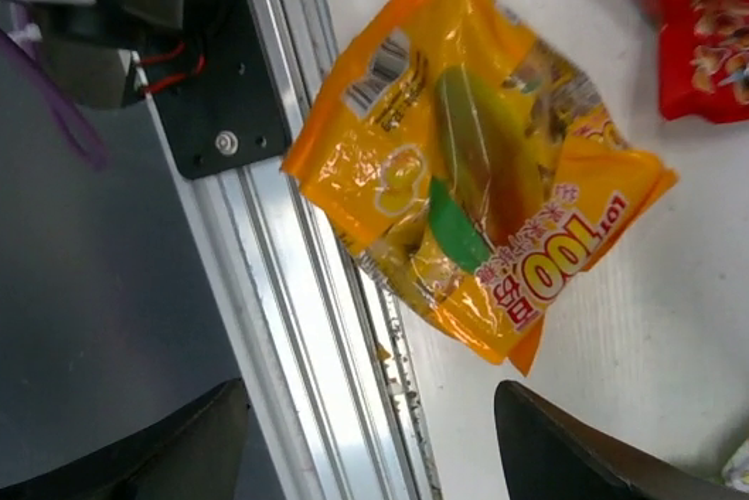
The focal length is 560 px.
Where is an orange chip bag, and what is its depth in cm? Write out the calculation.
Location: (466, 162)
Edges: (344, 53), (581, 268)
Apparent size = √((581 - 344)² + (268 - 53)²) = 320 px
Real size ≈ 15.0 cm
Depth = focal length · real size / apparent size = 560 · 15.0 / 320 = 26.2 cm
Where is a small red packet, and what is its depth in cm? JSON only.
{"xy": [739, 31], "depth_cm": 24.7}
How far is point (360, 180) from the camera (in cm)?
27.0
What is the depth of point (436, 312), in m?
0.290
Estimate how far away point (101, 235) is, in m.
0.363
